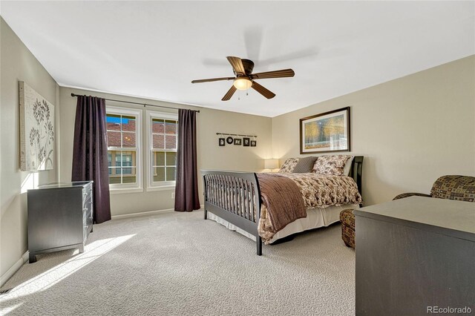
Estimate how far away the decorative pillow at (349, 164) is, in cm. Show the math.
Endpoints: (351, 155), (345, 176)
Actual size: about 37.2 cm
Size in the image = sqrt((351 - 345)^2 + (176 - 155)^2) = 22 px
Focal length: about 210 px
Depth = focal length * actual size / size in the image = 210 * 37.2 / 22 = 355.1 cm
